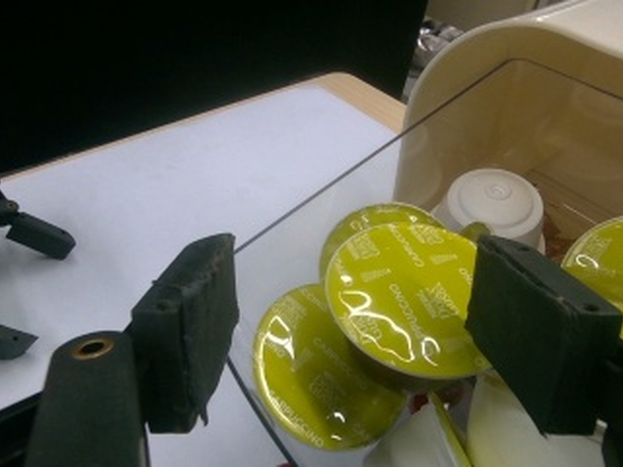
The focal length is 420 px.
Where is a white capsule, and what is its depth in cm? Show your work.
Pixel: (491, 205)
Opposite edges: (446, 191), (542, 214)
Span in the image = sqrt((542 - 446)**2 + (214 - 191)**2) = 99 px
True span ~ 3.8 cm
Distance from the camera = focal length * true span / span in the image = 420 * 3.8 / 99 = 16.1 cm
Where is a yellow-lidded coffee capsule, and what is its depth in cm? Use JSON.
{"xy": [403, 296], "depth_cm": 11.4}
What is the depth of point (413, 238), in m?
0.131
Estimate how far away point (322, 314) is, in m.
0.141
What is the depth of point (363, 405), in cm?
12.7
